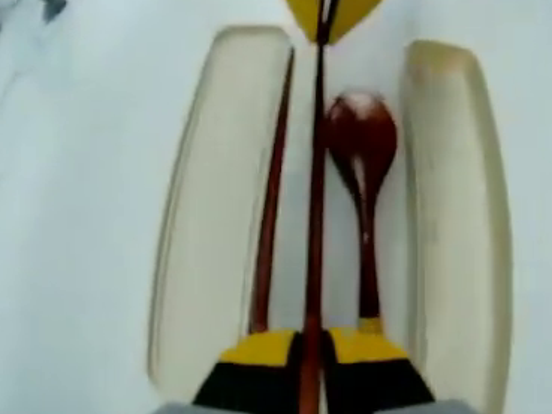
**Would you say point (240, 359) is behind point (81, 242), depth-wise, from the camera's view?
[1] No
[2] Yes**
1

**How far is point (296, 96) from point (81, 242)?
[1] 7.2 cm
[2] 25.1 cm
[3] 16.5 cm
[4] 10.9 cm**
3

**Any idea how far point (386, 304) is from point (365, 23)?
[1] 33.7 cm
[2] 60.9 cm
[3] 18.7 cm**
3

**How far away does point (443, 124) sit from the point where this was shot?
[1] 9.7 cm
[2] 16.3 cm**
2

**Tell me how far into the scene point (313, 293) sits, measured from the camera.
[1] 6.0 cm
[2] 2.8 cm
[3] 12.8 cm
[4] 27.2 cm**
3

